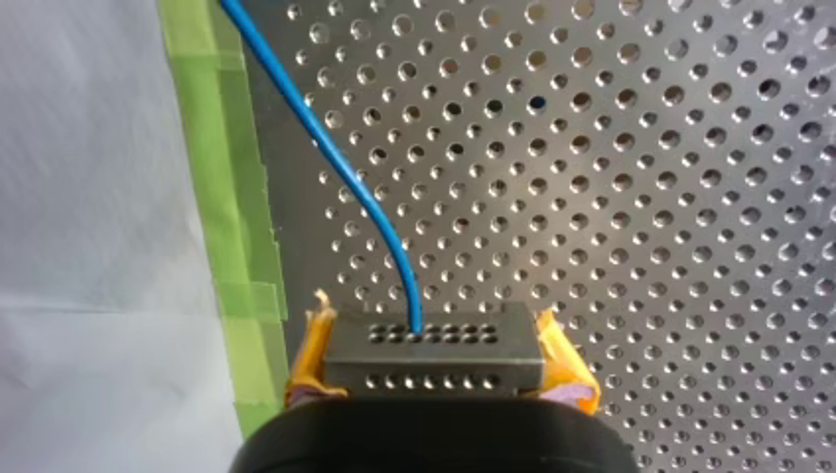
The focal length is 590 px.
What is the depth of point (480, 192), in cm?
30.5
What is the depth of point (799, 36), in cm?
25.2
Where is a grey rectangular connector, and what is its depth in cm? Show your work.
Location: (434, 367)
Edge pixels: (330, 349), (539, 349)
Size in the image = 539 - 330 = 209 px
Real size ~ 3.9 cm
Distance from the camera = focal length * real size / size in the image = 590 * 3.9 / 209 = 11.0 cm
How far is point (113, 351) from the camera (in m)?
0.401
